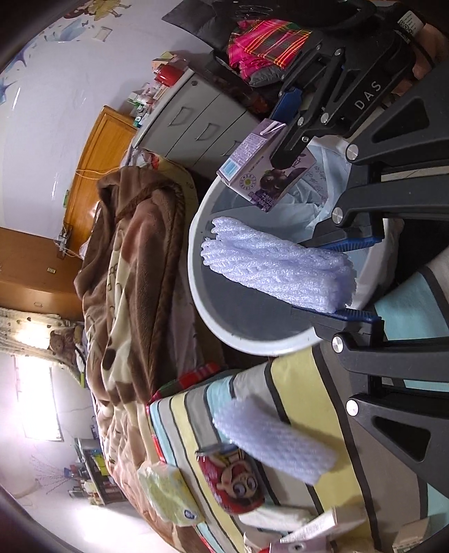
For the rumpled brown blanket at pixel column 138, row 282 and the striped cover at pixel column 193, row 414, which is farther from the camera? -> the rumpled brown blanket
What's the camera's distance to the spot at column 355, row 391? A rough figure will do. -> 66 millimetres
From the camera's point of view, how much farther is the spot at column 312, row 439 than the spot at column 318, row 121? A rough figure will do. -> 31 millimetres
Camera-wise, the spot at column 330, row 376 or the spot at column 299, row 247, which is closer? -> the spot at column 299, row 247
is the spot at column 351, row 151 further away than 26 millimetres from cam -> yes
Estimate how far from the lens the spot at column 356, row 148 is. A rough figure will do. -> 60 millimetres
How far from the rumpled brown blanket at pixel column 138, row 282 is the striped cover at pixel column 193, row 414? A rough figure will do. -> 358 millimetres
